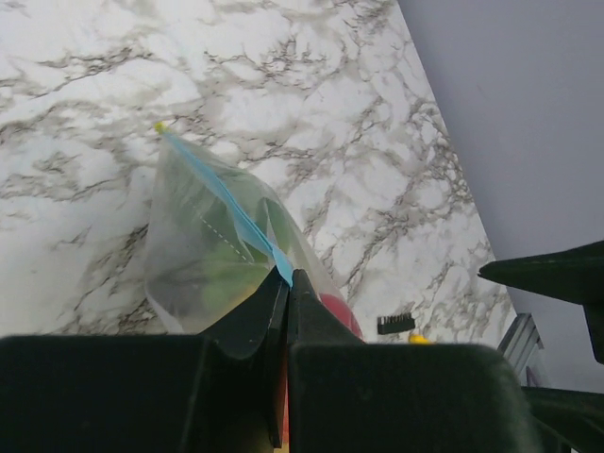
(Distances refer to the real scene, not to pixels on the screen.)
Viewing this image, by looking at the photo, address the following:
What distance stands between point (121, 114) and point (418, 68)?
563 millimetres

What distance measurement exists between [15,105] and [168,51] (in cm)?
15.4

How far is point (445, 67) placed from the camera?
70.9 cm

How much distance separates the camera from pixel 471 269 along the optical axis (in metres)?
0.695

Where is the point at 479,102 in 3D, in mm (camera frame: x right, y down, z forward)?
(332, -244, 695)

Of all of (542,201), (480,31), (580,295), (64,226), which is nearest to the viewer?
(580,295)

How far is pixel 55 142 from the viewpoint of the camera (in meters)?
0.305

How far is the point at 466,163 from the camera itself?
2.483 feet

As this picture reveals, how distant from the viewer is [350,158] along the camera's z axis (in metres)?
0.532

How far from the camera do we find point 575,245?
687mm

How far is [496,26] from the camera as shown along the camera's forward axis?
62.9 cm

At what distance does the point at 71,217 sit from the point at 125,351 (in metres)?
0.325

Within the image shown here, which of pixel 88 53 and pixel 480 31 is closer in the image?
pixel 88 53

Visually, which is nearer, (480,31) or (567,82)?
(567,82)

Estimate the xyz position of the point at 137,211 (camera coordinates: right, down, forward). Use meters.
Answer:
(-0.153, -0.018, 0.338)

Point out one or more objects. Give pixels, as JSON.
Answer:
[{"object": "zipper", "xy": [231, 212]}]

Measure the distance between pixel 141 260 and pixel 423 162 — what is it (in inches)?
19.76

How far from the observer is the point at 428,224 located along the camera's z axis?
631 millimetres
